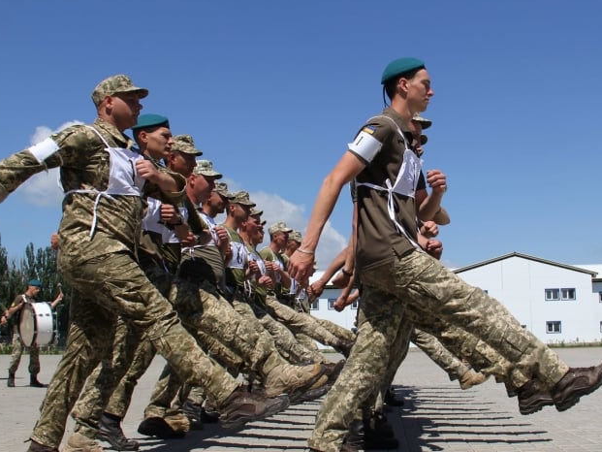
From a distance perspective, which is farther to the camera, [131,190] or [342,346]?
[342,346]

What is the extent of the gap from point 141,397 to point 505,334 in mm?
8845

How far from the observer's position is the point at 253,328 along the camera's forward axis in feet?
18.0

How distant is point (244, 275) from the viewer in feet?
28.7

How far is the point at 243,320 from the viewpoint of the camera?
5547 millimetres

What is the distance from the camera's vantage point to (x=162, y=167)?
572cm

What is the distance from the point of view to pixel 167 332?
15.5ft

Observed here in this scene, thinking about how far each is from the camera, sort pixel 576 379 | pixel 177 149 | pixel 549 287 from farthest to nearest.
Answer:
pixel 549 287
pixel 177 149
pixel 576 379

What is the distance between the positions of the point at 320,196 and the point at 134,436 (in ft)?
12.4

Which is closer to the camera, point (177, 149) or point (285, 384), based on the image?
point (285, 384)

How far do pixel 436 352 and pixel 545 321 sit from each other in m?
61.1

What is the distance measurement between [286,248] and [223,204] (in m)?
4.71

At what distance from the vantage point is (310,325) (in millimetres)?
10382

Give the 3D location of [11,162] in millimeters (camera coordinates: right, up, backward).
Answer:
(-1678, 367, -4607)

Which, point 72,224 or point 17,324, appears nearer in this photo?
point 72,224

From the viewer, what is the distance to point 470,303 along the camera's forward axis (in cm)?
462

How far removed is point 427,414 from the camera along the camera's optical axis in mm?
9208

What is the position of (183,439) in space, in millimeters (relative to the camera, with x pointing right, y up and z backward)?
(-1051, -1915, -7087)

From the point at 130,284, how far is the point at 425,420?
4.74 meters

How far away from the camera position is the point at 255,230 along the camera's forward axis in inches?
421

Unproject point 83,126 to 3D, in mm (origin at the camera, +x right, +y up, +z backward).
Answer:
(-1370, 627, -5029)

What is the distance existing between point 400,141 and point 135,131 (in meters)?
2.31

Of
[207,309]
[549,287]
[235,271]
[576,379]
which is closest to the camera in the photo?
[576,379]
